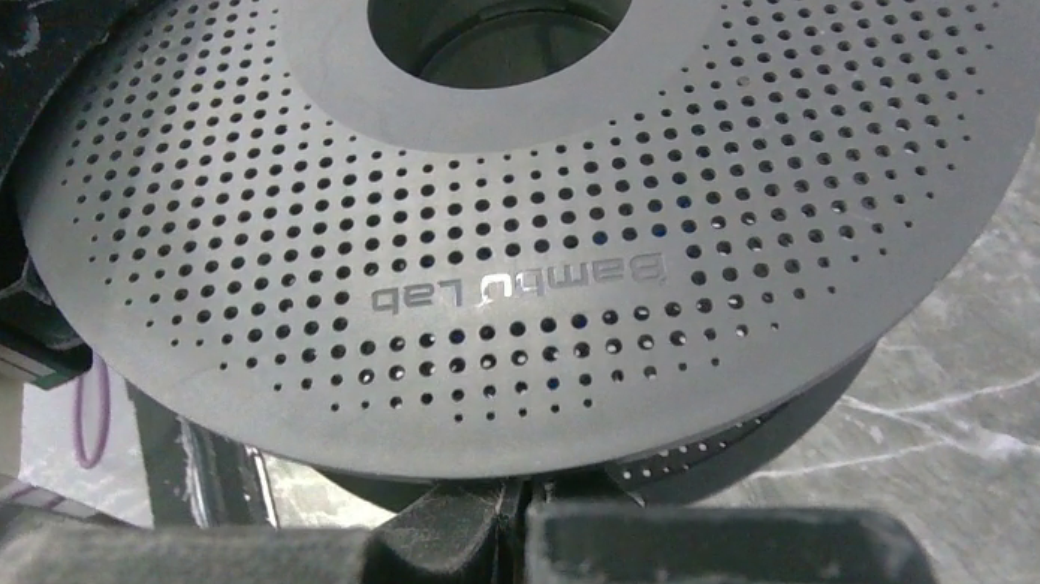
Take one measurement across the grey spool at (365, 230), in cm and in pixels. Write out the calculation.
Actual size ~ 15.7 cm
Endpoints: (26, 230), (979, 230)
Apparent size = 979 - 26 = 953 px
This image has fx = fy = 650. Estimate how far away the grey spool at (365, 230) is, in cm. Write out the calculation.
Distance = focal length * actual size / apparent size = 650 * 15.7 / 953 = 10.7 cm
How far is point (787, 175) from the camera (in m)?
0.101
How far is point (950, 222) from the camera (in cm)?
9.4
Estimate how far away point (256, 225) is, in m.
0.109
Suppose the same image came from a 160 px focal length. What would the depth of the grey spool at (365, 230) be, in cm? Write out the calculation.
Distance = focal length * actual size / apparent size = 160 * 15.7 / 953 = 2.6 cm
